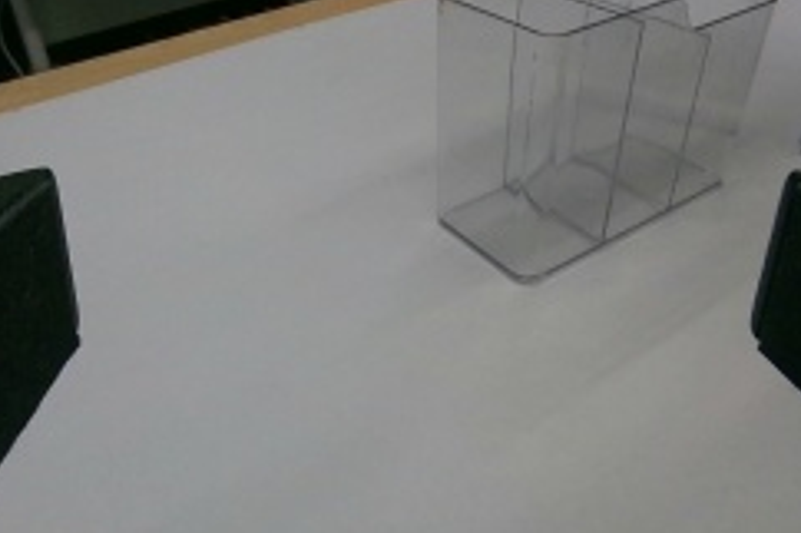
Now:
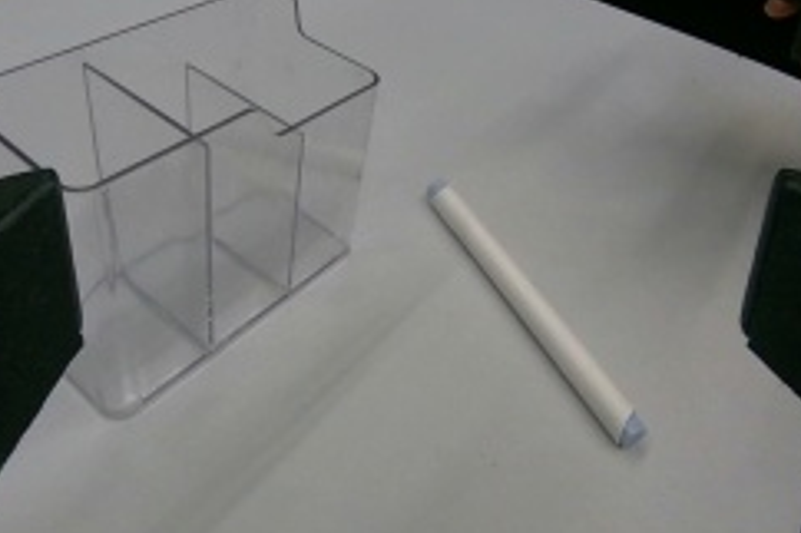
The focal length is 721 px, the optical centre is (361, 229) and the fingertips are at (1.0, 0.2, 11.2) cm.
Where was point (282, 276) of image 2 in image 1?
[663, 195]
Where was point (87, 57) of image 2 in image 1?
out of view
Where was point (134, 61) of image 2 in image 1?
out of view
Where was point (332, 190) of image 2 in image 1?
[705, 139]
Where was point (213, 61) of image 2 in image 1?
out of view
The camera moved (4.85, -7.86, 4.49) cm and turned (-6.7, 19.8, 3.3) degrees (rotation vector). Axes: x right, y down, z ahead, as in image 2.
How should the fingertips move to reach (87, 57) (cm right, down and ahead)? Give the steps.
Match in image 1: out of view, so can't triangulate
Depth by eye ≈ 23.1 cm
Right of the camera = (x - centre x) × depth / focal length = (87 - 361) × 23.1 / 721 = -8.8 cm
Down from the camera = (y - centre y) × depth / focal length = (57 - 229) × 23.1 / 721 = -5.5 cm
From the fingertips = (right, down, depth) - fingertips = (-8.8, -5.5, 23.1) - (1.0, 0.2, 11.2) = (-9.8, -5.7, 11.9) cm
Between the fingers? no
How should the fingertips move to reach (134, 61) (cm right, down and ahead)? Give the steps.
Match in image 1: out of view, so can't triangulate
Depth by eye ≈ 24.6 cm
Right of the camera = (x - centre x) × depth / focal length = (134 - 361) × 24.6 / 721 = -7.7 cm
Down from the camera = (y - centre y) × depth / focal length = (61 - 229) × 24.6 / 721 = -5.7 cm
From the fingertips = (right, down, depth) - fingertips = (-7.7, -5.7, 24.6) - (1.0, 0.2, 11.2) = (-8.7, -5.9, 13.4) cm
Between the fingers? no
